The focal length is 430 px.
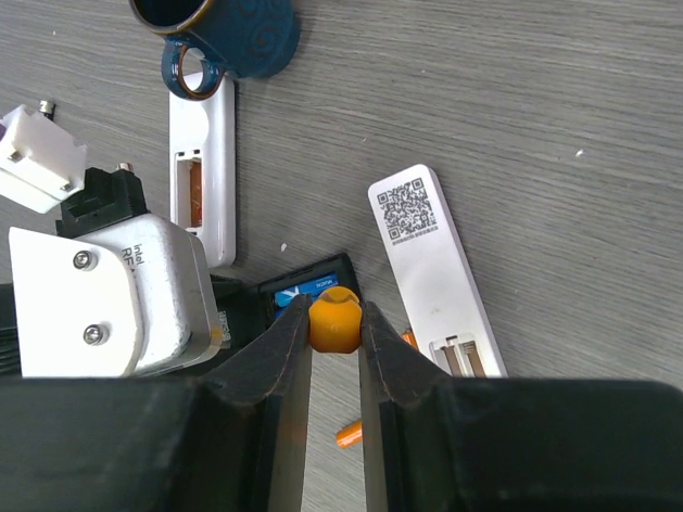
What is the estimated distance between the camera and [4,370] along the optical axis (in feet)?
0.51

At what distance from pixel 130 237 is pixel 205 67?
0.552ft

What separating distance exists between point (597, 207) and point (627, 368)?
0.08m

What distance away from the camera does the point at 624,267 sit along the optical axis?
7.66 inches

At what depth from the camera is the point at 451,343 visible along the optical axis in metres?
0.21

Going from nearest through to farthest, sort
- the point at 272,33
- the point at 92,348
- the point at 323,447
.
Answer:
1. the point at 92,348
2. the point at 272,33
3. the point at 323,447

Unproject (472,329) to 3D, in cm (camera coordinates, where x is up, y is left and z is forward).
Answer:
(-3.5, -6.3, 20.4)

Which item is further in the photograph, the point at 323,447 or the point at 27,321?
the point at 323,447

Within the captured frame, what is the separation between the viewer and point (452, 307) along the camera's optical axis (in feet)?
0.68

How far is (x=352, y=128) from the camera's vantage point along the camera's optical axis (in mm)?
252

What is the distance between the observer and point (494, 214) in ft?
0.72

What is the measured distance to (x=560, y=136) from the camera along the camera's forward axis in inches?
8.08

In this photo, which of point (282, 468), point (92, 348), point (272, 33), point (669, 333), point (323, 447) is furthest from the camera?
point (323, 447)

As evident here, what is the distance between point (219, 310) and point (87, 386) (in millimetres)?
251

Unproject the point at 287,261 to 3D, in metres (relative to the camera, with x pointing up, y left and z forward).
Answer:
(-0.004, 0.035, 0.272)

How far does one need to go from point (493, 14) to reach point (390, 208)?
0.11 metres

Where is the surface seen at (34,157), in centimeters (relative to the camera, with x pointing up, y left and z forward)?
(2.3, 7.1, 9.8)

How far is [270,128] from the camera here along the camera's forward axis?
10.88 inches

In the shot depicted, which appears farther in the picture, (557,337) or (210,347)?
(557,337)

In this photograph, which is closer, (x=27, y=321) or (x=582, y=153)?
(x=27, y=321)

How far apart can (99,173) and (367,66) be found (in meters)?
0.18

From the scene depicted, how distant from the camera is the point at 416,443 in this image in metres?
0.05
